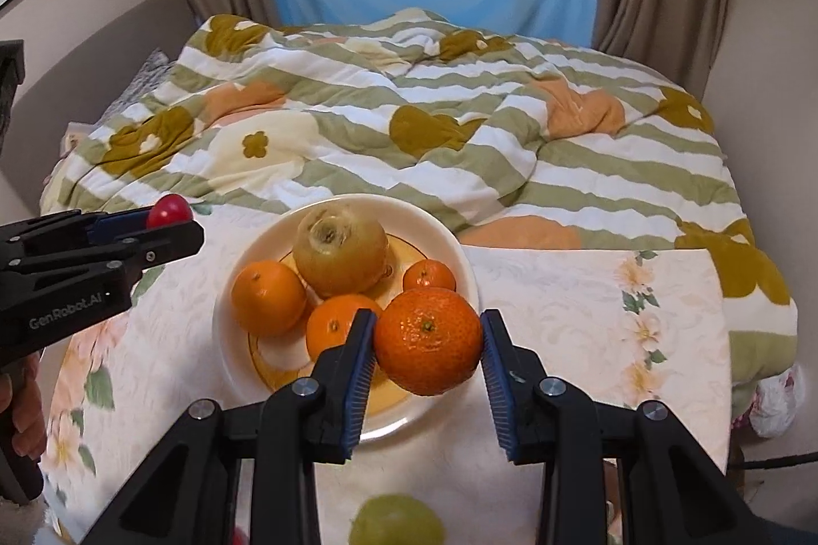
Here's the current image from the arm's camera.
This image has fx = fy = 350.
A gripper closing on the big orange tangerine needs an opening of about 0.032 m.
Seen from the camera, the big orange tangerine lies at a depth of 0.095 m.
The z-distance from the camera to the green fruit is 0.133 m.
